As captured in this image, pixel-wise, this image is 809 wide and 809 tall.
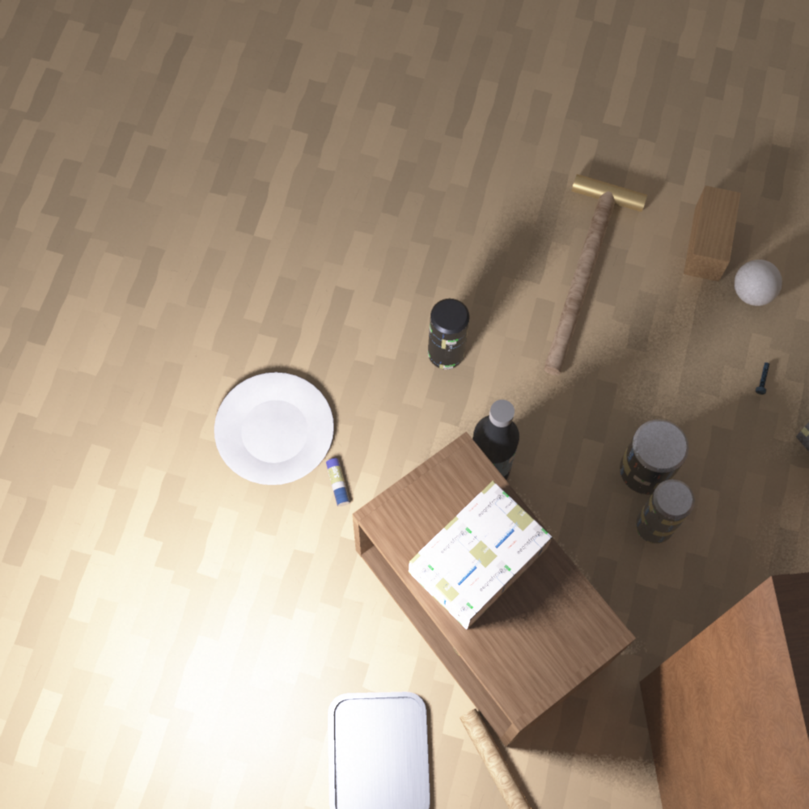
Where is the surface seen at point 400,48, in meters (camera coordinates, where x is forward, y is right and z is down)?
(2.028, -0.006, -0.566)

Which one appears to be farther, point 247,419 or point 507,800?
point 247,419

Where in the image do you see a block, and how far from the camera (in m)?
(712,233), 1.845 m

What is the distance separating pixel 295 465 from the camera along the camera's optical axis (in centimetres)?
177.0

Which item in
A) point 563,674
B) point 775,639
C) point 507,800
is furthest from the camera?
point 507,800

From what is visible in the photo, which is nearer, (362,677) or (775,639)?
(775,639)

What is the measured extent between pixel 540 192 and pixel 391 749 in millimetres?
851

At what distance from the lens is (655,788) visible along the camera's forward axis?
1.635m

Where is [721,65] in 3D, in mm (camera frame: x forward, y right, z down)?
(2024, 502, -538)

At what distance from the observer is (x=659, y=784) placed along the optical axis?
1627mm

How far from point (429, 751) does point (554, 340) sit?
23.61 inches

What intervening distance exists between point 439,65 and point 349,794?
111.1 centimetres

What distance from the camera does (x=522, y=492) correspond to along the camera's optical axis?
1772 millimetres

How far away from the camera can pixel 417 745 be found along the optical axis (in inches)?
64.86

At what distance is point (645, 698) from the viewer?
1.658 m

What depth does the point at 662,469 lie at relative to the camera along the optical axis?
1.672 metres

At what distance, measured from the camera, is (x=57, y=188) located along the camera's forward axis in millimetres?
1932

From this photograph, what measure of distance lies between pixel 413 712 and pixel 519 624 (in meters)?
0.233
